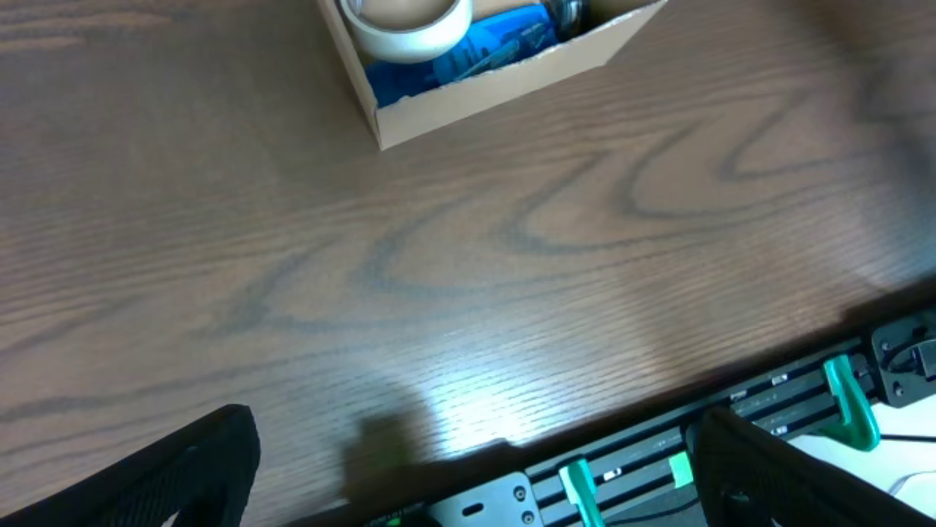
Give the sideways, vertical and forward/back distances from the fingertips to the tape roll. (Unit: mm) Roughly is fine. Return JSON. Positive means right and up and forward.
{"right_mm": -40, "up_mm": 65, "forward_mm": 276}
